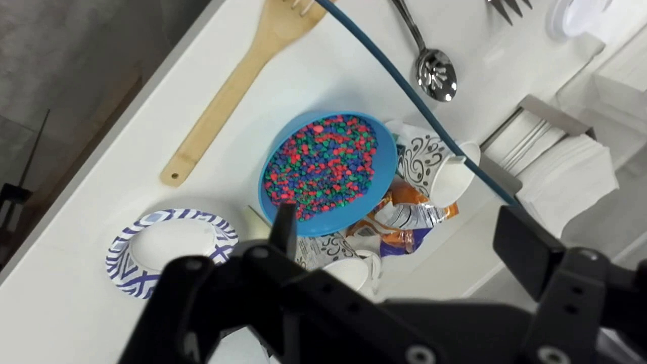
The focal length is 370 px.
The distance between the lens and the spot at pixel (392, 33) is 42.7 cm.
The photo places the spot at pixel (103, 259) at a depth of 45.6 cm.
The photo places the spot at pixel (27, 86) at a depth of 106.2 cm.
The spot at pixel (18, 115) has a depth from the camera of 109.4 cm.
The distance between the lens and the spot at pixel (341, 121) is 41.5 cm.
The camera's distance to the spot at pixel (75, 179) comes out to 40.1 cm.
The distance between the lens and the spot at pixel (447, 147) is 41.1 cm.
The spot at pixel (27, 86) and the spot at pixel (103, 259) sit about 91.9 cm from each other.
